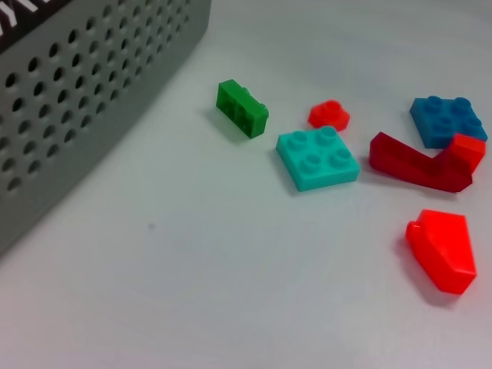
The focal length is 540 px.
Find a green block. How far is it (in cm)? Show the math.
Position in the image: (247, 113)
Edges: (219, 85), (264, 129)
Apparent size = √((264 - 219)² + (129 - 85)²) = 63 px
Actual size ≈ 3.4 cm
Distance = focal length · actual size / apparent size = 540 · 3.4 / 63 = 29.1 cm
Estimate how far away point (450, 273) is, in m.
0.225
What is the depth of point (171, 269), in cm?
22.9
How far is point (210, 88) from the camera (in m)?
0.314
